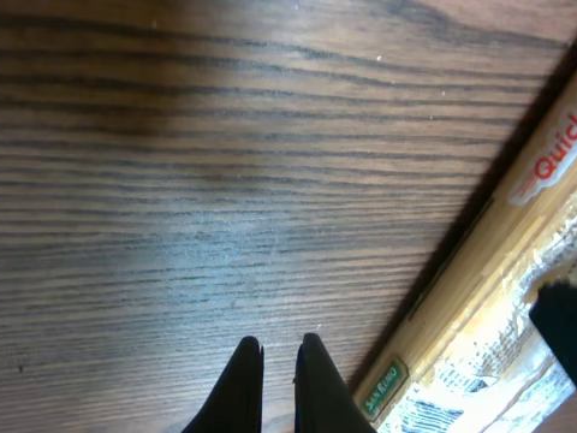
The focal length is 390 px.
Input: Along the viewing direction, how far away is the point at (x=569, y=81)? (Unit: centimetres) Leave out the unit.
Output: 11.8
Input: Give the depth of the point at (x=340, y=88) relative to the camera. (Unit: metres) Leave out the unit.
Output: 0.104
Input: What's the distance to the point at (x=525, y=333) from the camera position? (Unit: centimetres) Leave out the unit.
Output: 13.3
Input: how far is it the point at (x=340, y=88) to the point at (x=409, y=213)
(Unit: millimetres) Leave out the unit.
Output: 50
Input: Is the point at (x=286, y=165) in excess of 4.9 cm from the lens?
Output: yep
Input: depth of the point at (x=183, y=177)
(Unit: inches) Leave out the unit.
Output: 4.2
